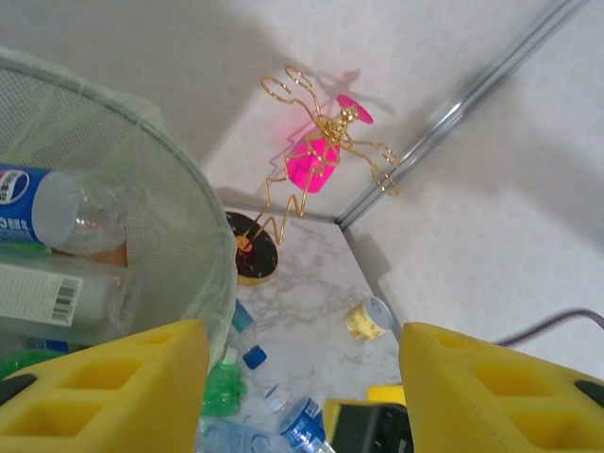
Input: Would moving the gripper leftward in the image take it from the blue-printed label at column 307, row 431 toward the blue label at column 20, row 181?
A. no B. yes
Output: B.
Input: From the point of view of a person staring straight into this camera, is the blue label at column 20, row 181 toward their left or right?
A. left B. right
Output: B.
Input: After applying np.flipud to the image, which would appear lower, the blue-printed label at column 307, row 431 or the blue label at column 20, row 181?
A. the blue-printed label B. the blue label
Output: B.
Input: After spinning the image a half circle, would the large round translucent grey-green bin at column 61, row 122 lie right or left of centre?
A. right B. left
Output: A.
